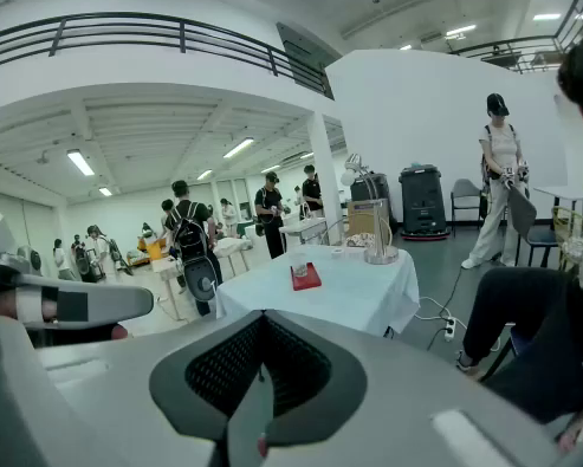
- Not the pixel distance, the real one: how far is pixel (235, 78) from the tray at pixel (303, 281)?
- around 2379 mm
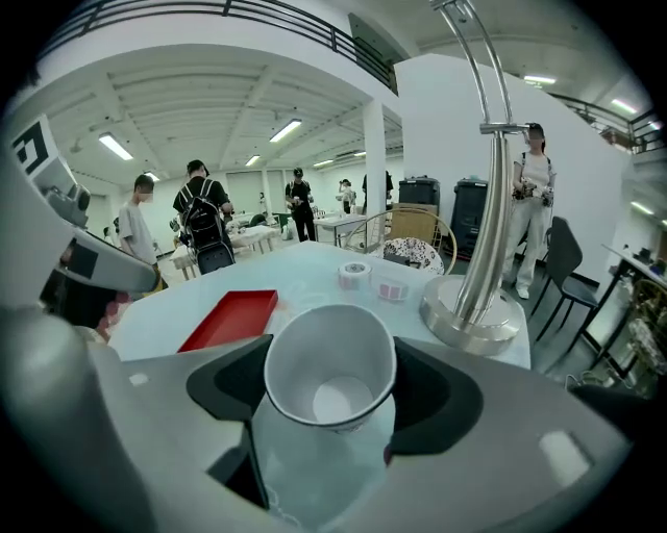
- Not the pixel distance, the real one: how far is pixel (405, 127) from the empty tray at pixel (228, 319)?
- around 3525 mm
